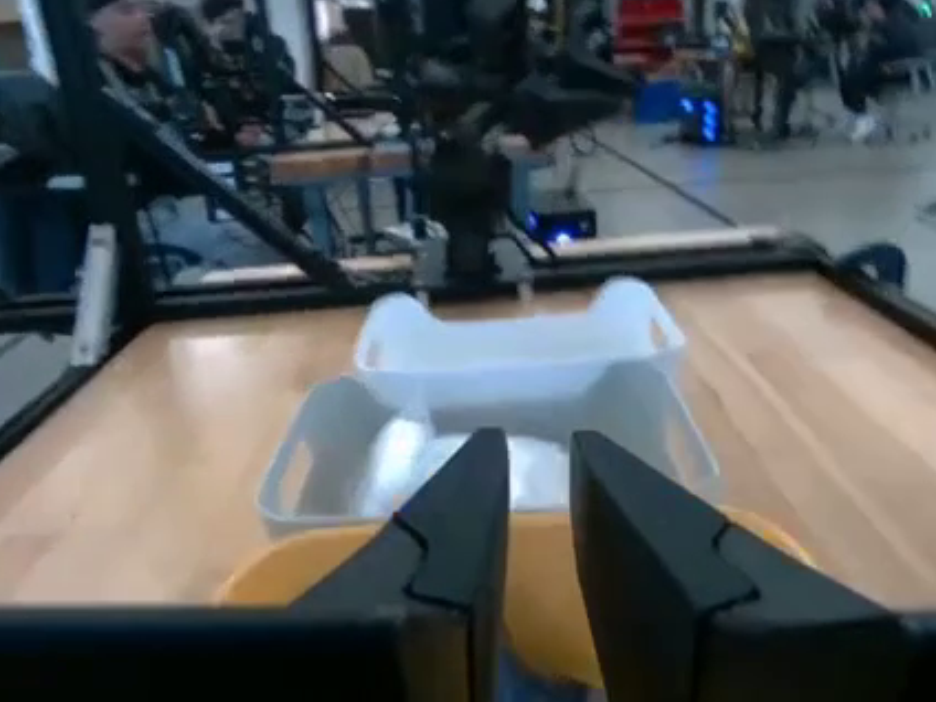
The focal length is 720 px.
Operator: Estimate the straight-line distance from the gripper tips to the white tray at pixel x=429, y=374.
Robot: 30 cm.
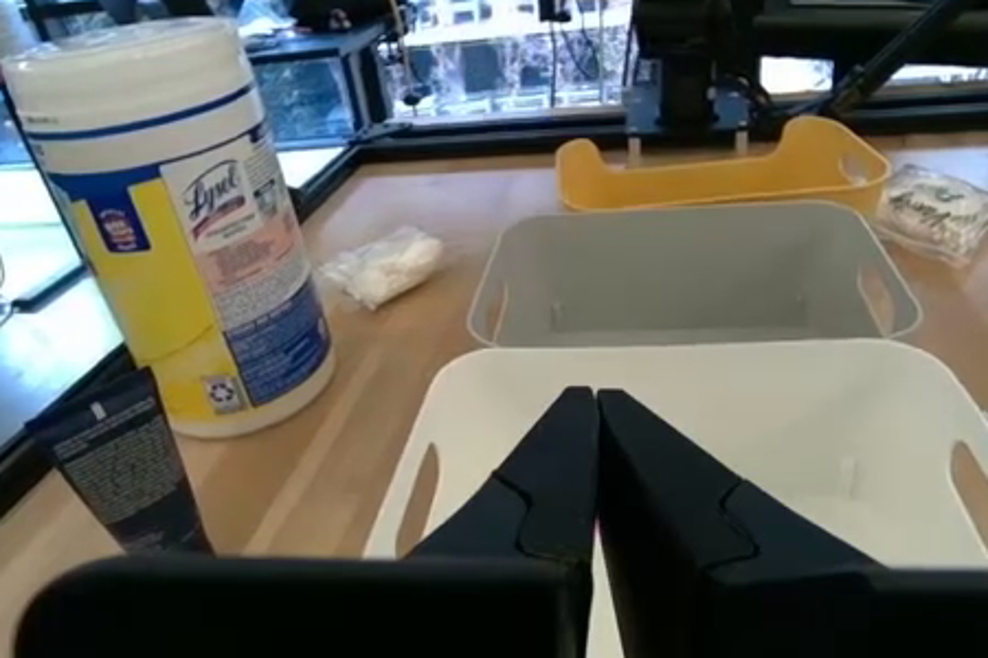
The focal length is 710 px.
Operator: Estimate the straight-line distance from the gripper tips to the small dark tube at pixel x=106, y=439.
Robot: 24 cm.
